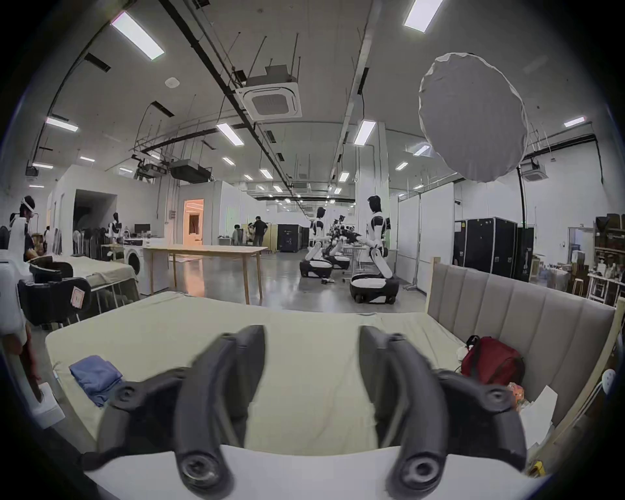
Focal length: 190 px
Find the depth of pixel (215, 146).
Answer:
22.6 ft
If I'm looking through this camera, how far away is pixel (376, 198)?
Answer:
8.4 ft
Which is the more distant of pixel (206, 139) and pixel (474, 232)?
Answer:
pixel (206, 139)
Pick the nearer of pixel (465, 256) and pixel (222, 215).
Answer:
pixel (465, 256)
